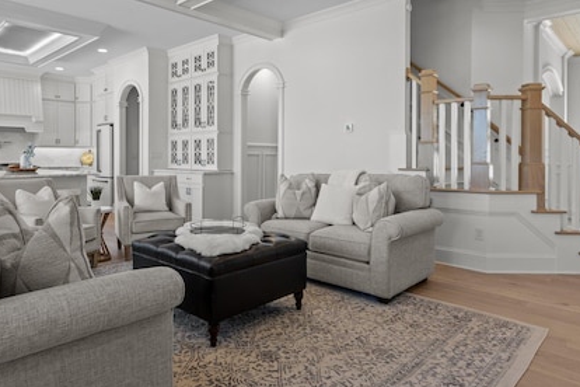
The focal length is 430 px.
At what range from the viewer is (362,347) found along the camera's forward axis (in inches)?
103

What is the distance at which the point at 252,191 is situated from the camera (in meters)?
6.74

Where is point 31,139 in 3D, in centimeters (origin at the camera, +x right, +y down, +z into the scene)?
(-536, -111, 821)

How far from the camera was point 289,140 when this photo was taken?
578 centimetres

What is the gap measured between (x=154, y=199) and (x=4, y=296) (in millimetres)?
3357

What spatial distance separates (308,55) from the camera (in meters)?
5.48

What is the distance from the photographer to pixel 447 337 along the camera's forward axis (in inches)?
111

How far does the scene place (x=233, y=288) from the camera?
255 cm

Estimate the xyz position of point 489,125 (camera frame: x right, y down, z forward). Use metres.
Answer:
(1.94, -0.68, 4.44)

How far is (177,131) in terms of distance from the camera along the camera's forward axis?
22.5 feet

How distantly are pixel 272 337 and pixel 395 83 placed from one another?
3.21 m

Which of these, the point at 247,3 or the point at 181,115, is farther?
the point at 181,115

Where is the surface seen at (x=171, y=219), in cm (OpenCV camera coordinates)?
(-132, 28, 462)

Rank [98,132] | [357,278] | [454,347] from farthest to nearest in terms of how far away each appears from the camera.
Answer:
[98,132], [357,278], [454,347]

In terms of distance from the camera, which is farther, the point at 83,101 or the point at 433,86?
the point at 83,101

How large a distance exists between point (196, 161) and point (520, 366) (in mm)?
5138

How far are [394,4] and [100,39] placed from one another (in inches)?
163

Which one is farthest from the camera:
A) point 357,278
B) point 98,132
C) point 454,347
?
point 98,132

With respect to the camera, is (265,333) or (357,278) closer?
(265,333)

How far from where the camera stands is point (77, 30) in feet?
16.8

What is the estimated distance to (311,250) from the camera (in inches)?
144

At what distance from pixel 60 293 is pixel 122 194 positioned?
11.6ft

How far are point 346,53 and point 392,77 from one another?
69cm
